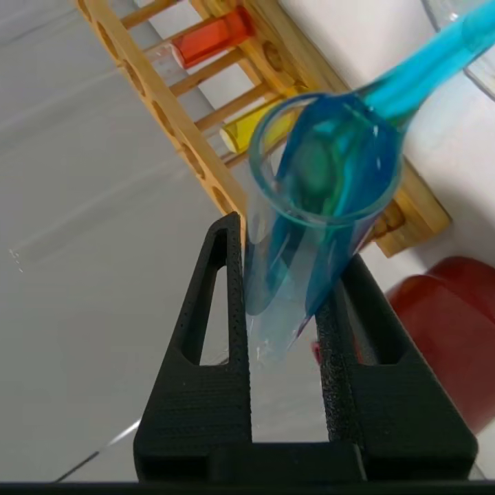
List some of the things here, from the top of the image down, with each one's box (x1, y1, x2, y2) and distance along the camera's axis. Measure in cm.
wooden test tube rack: [77, 0, 450, 256]; 25.1 cm
red container: [172, 7, 254, 69]; 25.1 cm
test tube: [219, 86, 306, 153]; 23.5 cm

